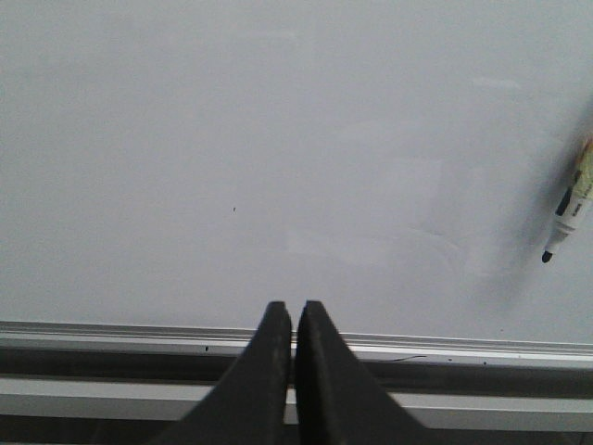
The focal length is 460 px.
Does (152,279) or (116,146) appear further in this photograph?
(152,279)

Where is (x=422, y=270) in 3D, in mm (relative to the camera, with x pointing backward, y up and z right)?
(-293, -42, 80)

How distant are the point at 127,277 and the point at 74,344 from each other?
6.3 centimetres

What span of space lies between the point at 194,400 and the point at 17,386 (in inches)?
4.61

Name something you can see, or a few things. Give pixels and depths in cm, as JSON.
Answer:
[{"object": "marker pen", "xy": [568, 210], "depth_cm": 26.9}]

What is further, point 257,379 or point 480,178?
point 480,178

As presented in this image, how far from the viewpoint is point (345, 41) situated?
0.24m

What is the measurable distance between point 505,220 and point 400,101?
0.10 m

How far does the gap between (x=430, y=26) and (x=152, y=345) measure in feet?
0.85

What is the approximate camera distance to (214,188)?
0.27 m

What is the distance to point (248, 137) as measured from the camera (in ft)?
0.85

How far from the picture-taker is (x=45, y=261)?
0.28 meters

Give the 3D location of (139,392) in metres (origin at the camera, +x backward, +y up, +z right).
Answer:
(-0.317, -0.130, -0.108)

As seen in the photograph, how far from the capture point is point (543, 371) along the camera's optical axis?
32.5cm

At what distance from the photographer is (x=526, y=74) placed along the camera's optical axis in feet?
0.83

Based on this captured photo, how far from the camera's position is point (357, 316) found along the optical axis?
30.5cm

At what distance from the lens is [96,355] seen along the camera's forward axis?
309mm

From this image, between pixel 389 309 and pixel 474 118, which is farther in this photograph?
pixel 389 309
